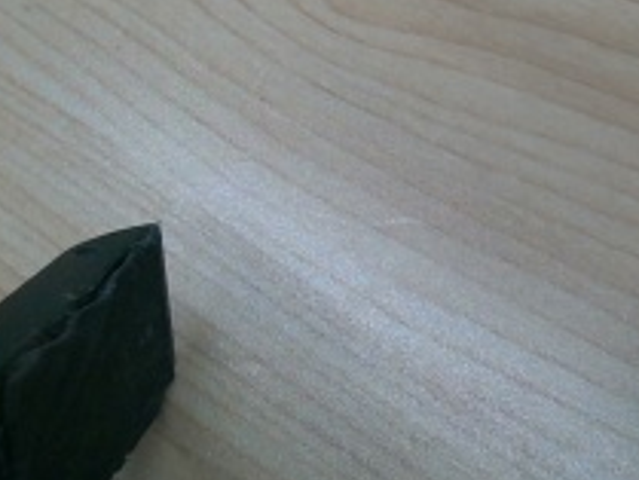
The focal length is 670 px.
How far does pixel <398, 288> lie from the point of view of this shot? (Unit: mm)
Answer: The depth is 103 millimeters.
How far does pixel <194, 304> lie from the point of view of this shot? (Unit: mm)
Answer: The depth is 106 millimeters.
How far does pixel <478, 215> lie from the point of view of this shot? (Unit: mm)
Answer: The depth is 107 millimeters.
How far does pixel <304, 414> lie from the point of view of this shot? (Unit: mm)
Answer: The depth is 96 millimeters.
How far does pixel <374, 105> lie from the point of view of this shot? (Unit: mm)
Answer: The depth is 119 millimeters.
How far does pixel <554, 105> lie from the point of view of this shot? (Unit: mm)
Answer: The depth is 114 millimeters.
